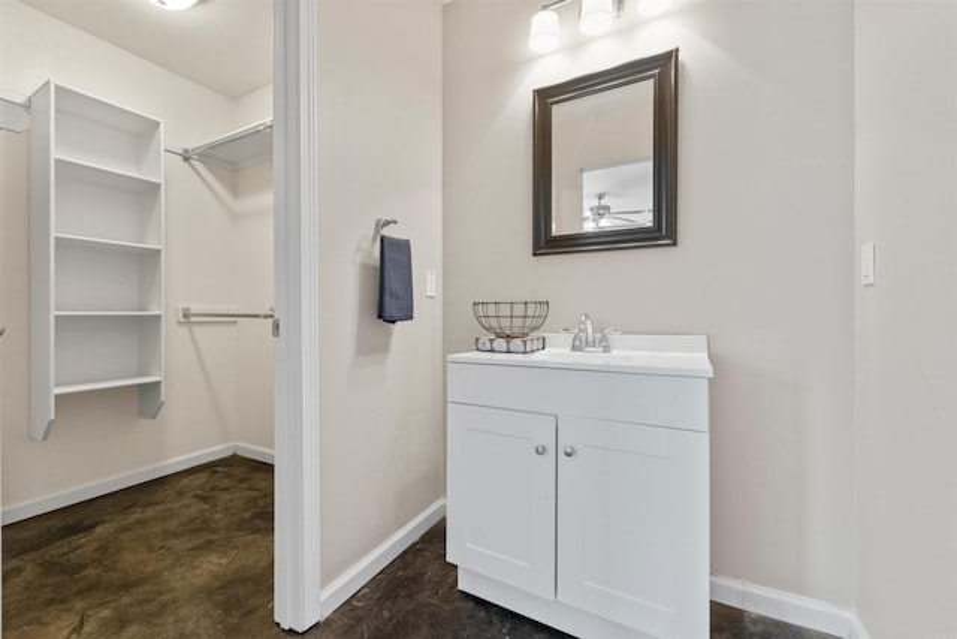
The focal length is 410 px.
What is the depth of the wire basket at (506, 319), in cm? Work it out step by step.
Edge pixels: (473, 315), (548, 314)
Physical size ~ 32.8 cm
Size in the image = sqrt((548 - 473)**2 + (315 - 314)**2) = 75 px
Distance from the camera = focal length * physical size / size in the image = 410 * 32.8 / 75 = 179.3 cm
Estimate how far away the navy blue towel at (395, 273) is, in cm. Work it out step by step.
Edge pixels: (397, 237), (395, 323)
Physical size ~ 32.9 cm
Size in the image = sqrt((397 - 395)**2 + (323 - 237)**2) = 86 px
Distance from the camera = focal length * physical size / size in the image = 410 * 32.9 / 86 = 156.8 cm
